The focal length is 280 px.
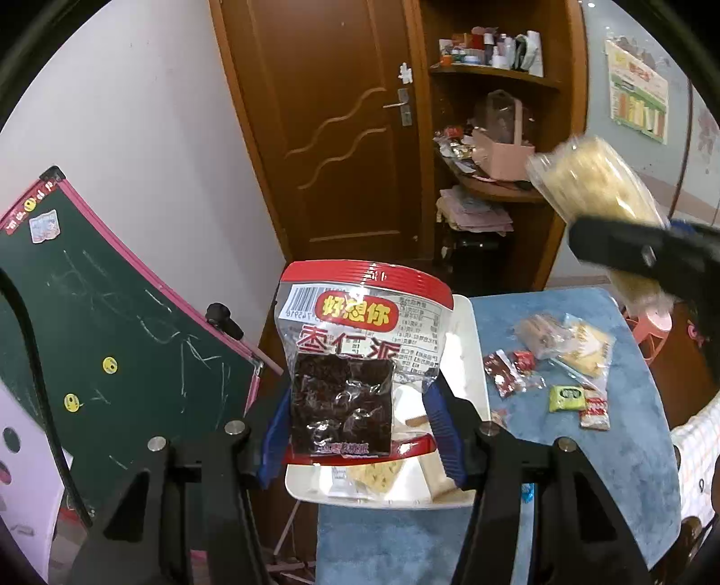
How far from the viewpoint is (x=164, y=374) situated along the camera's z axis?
16.30 inches

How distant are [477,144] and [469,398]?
3.124 feet

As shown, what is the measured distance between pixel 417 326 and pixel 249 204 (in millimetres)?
1359

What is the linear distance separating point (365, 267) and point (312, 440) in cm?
7.1

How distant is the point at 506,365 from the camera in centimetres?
41.1

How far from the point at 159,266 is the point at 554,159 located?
35.05 inches

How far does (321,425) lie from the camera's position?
0.323 ft

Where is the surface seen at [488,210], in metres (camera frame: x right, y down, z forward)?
(0.576, -0.421, 1.077)

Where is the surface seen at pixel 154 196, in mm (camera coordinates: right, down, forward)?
(-608, -325, 615)

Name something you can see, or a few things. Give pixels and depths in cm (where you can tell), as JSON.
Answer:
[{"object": "green chalkboard", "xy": [112, 337]}, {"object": "white tray", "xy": [472, 360], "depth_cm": 38.4}, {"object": "puffed-ring bag", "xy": [594, 180]}, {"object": "blue tablecloth", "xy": [626, 465]}]

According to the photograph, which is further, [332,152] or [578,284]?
[332,152]

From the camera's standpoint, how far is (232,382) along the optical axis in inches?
22.10

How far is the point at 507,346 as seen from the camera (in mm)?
444

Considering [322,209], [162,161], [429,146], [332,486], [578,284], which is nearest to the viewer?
[332,486]

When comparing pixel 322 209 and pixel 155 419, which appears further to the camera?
pixel 322 209

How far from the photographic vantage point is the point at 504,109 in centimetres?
63.5

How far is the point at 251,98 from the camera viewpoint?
979mm

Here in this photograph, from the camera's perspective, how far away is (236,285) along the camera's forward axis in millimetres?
1118
